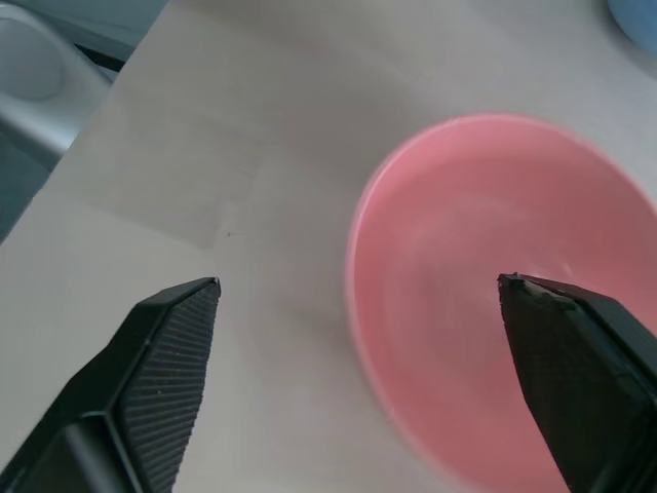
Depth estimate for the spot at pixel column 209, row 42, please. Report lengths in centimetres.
18.6 cm.
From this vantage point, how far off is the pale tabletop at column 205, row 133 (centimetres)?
17.4 cm or so.
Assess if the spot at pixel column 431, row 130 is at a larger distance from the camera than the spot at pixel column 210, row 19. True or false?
false
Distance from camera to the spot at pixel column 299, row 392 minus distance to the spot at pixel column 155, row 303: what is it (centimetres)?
Around 6.6 cm deeper.
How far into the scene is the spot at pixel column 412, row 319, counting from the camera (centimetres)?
The spot at pixel column 412, row 319 sits about 15.8 cm away.
